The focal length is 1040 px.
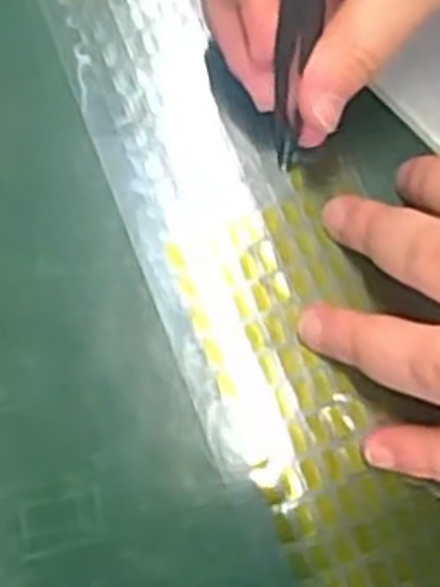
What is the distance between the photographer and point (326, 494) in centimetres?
28.6

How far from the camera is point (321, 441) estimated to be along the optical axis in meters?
0.29

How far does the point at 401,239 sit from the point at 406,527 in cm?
7.6

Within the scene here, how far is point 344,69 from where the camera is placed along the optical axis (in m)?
0.28

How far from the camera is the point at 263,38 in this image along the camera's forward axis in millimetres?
285

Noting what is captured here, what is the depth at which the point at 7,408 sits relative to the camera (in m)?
0.29

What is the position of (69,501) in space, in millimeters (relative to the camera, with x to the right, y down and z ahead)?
(-39, 54, 289)

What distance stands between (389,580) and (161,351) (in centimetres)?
8.5

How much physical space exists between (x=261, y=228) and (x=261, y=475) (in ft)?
0.23

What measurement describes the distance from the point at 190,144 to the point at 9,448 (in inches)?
4.00

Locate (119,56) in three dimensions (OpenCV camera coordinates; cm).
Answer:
(-3.2, -7.5, 32.6)

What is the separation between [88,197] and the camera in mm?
315

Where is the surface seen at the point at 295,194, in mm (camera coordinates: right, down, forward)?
(23, -30, 311)

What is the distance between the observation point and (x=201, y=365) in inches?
11.68

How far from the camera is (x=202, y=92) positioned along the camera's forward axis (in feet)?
1.06

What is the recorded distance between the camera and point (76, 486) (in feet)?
0.95

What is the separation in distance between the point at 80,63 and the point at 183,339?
0.10m
